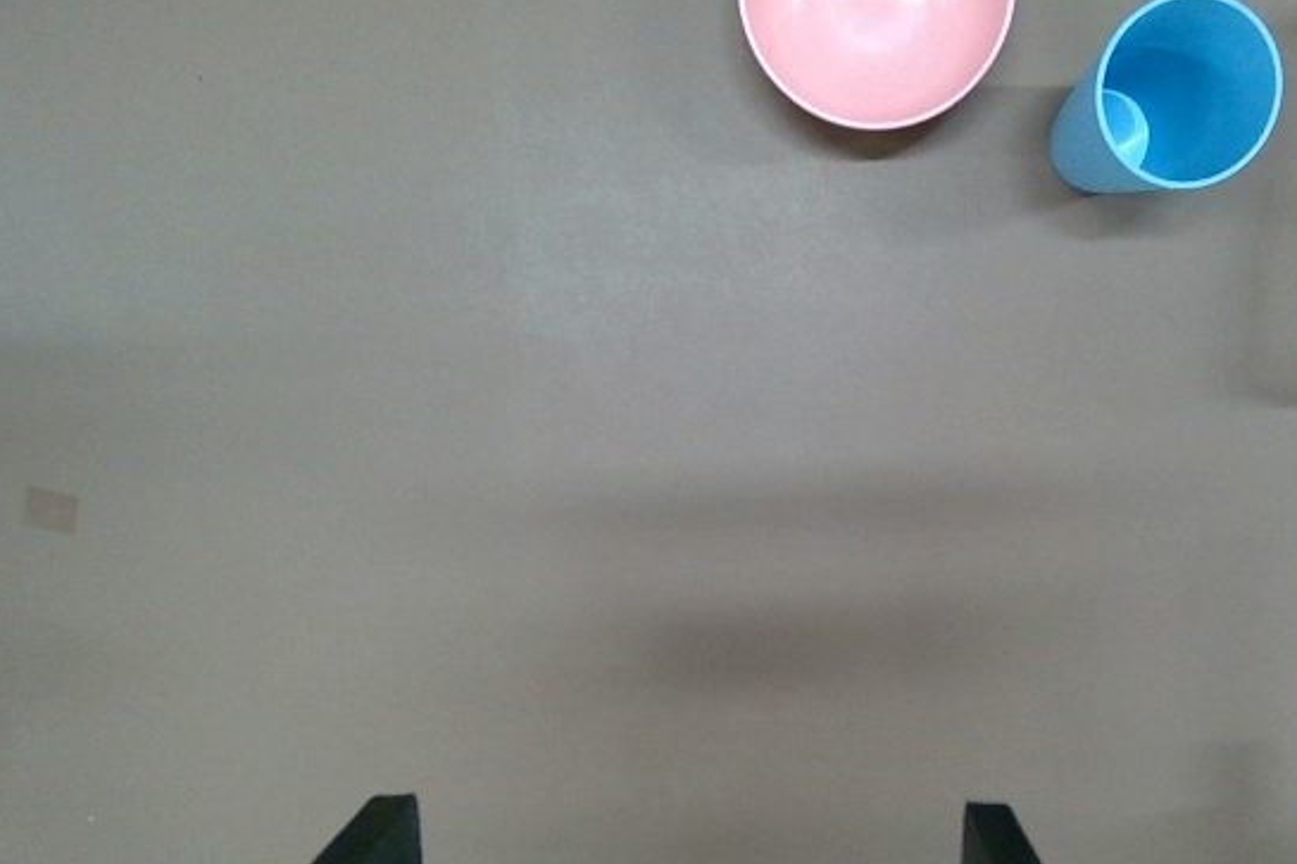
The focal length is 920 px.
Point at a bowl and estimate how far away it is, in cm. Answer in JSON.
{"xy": [879, 13], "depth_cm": 47.9}
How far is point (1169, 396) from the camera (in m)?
0.530
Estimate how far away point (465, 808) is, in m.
0.564
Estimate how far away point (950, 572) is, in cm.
54.4
